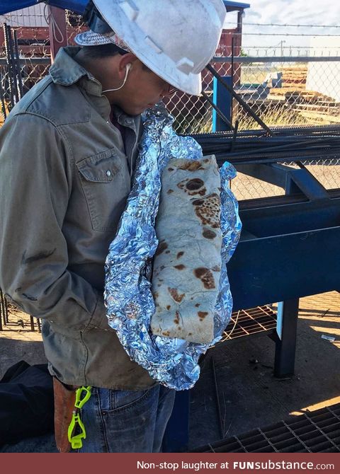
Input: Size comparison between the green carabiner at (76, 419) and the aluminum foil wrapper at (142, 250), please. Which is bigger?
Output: aluminum foil wrapper
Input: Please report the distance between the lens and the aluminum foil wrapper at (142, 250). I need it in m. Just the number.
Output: 1.61
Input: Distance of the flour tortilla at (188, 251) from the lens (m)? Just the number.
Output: 1.63
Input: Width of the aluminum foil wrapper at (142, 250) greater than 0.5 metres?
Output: Nope
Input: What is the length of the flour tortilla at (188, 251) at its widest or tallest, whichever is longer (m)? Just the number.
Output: 0.40
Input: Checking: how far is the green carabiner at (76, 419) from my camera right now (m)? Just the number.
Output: 1.67
